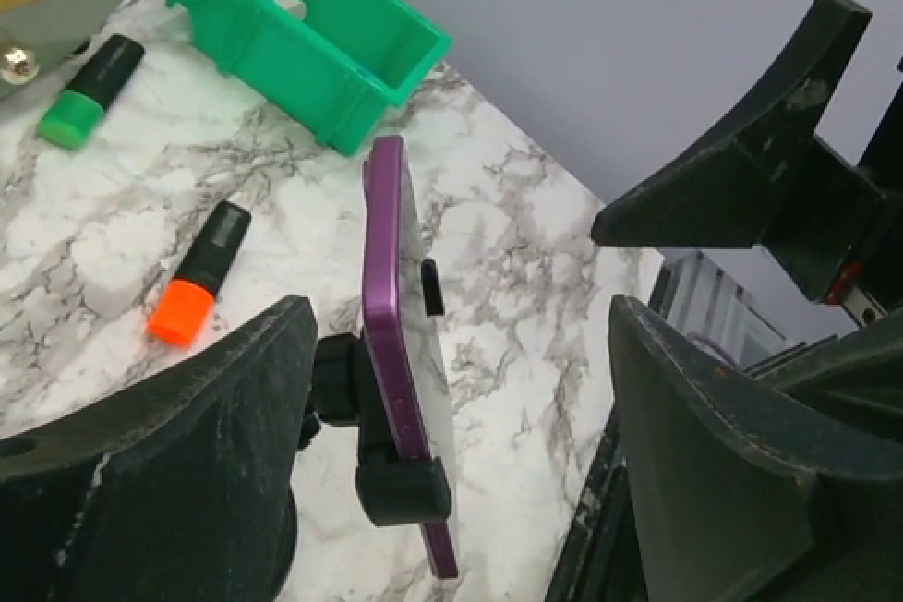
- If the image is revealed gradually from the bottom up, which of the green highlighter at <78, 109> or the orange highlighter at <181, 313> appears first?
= the orange highlighter
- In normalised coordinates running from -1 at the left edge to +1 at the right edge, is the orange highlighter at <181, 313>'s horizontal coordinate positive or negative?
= negative
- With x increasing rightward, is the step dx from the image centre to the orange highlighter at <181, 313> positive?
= no
